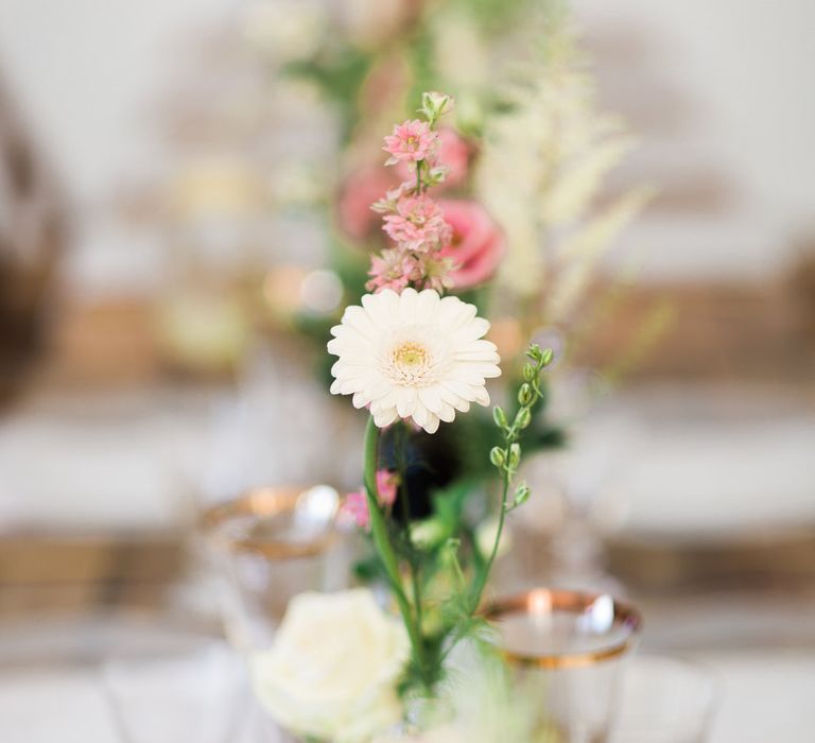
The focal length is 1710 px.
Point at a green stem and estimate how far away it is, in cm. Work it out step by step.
Location: (387, 548)
Edge pixels: (368, 418), (428, 688)
Apparent size = √((428 − 368)² + (688 − 418)²) = 277 px
True size ≈ 14.3 cm
Distance from the camera = focal length × true size ÷ apparent size = 1710 × 14.3 ÷ 277 = 88.3 cm
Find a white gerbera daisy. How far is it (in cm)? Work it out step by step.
Location: (413, 357)
Edge pixels: (328, 348), (496, 365)
Apparent size = √((496 − 328)² + (365 − 348)²) = 169 px
True size ≈ 7.8 cm
Distance from the camera = focal length × true size ÷ apparent size = 1710 × 7.8 ÷ 169 = 78.9 cm
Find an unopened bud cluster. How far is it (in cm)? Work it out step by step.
Location: (519, 422)
Edge pixels: (506, 507), (536, 346)
Apparent size = √((536 − 506)² + (507 − 346)²) = 164 px
True size ≈ 7.9 cm
Distance from the camera = focal length × true size ÷ apparent size = 1710 × 7.9 ÷ 164 = 82.4 cm
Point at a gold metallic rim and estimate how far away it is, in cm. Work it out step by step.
Location: (574, 607)
Edge pixels: (485, 617), (638, 635)
Apparent size = √((638 − 485)² + (635 − 617)²) = 154 px
True size ≈ 8.6 cm
Distance from the camera = focal length × true size ÷ apparent size = 1710 × 8.6 ÷ 154 = 95.5 cm
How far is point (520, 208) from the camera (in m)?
1.18
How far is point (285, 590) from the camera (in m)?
1.08
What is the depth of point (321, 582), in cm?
109.8
